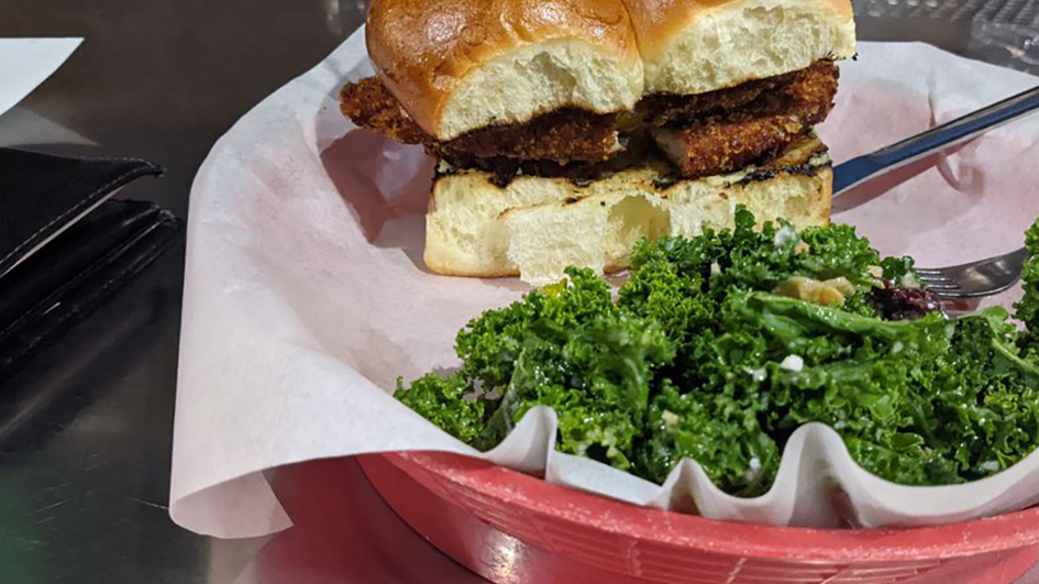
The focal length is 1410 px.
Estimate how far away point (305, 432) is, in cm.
29.5
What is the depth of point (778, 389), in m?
0.30
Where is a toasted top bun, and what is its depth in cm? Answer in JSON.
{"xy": [501, 31], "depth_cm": 39.9}
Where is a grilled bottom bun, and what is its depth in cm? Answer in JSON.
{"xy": [607, 213], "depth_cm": 43.6}
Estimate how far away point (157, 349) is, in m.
0.39
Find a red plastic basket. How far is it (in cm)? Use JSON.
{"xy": [748, 560], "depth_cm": 28.1}
